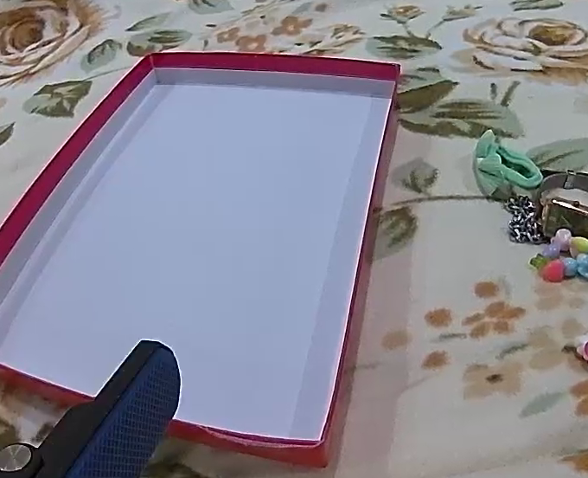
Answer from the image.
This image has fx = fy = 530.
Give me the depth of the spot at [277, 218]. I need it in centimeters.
31.3
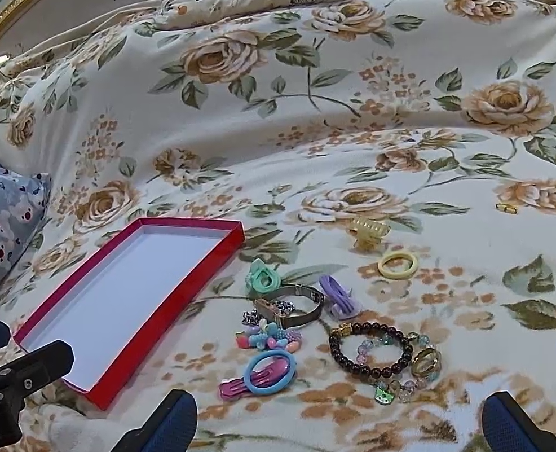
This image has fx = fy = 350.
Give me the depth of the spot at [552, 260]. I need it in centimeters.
26.4
